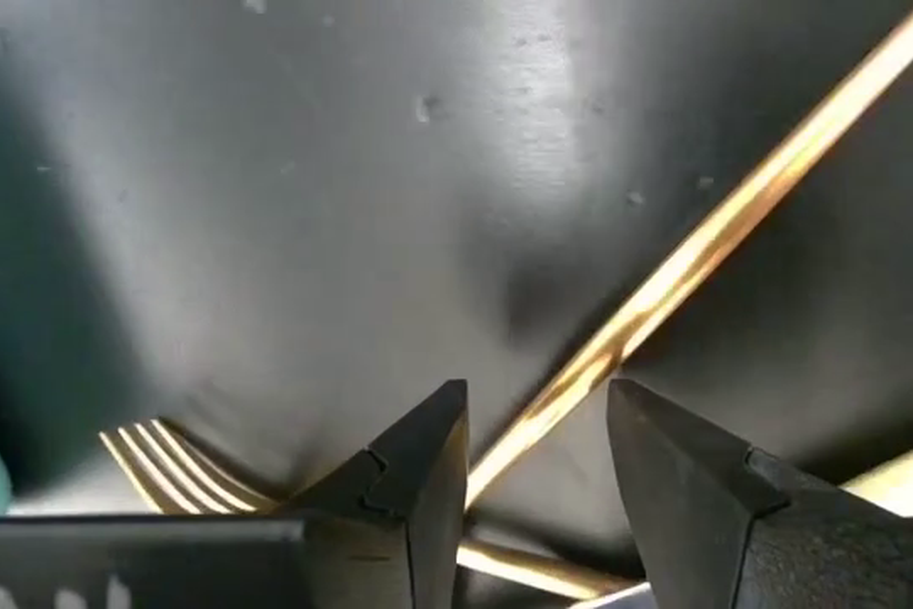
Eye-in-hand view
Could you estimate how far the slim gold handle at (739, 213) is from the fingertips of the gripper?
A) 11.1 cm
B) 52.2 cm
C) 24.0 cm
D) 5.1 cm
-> D) 5.1 cm
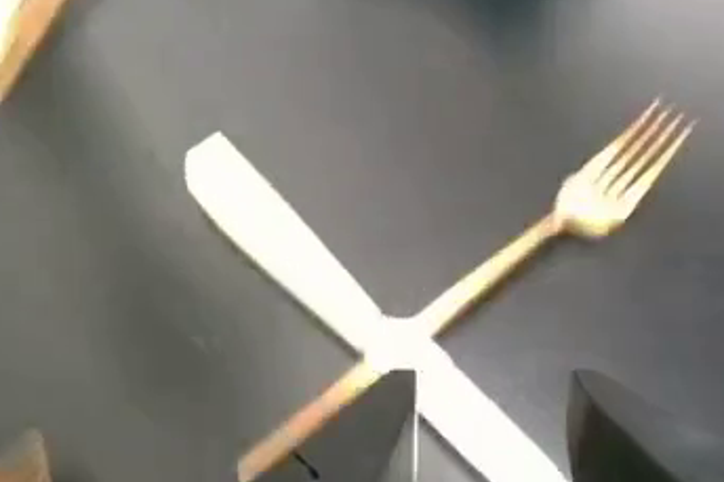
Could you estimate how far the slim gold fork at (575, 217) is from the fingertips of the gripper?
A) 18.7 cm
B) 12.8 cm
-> A) 18.7 cm
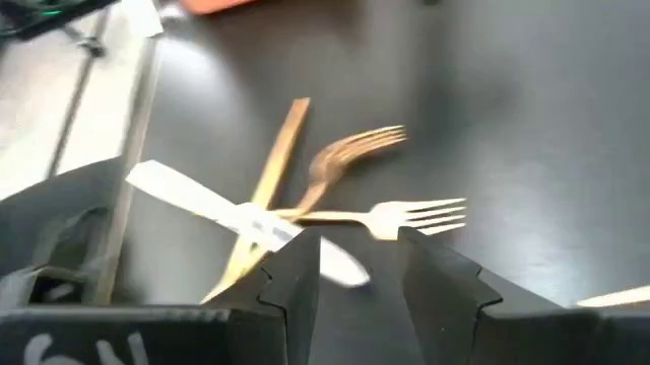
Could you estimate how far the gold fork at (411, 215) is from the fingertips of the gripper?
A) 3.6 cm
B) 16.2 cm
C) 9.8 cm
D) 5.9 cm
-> C) 9.8 cm
